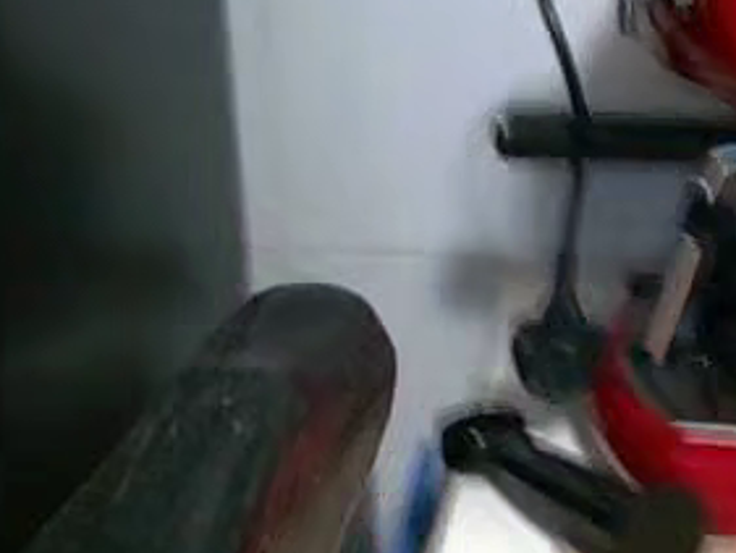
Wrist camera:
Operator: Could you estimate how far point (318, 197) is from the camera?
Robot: Roughly 66.2 centimeters
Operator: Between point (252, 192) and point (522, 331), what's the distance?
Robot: Roughly 22.5 centimeters
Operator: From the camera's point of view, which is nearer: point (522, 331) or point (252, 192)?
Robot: Point (522, 331)
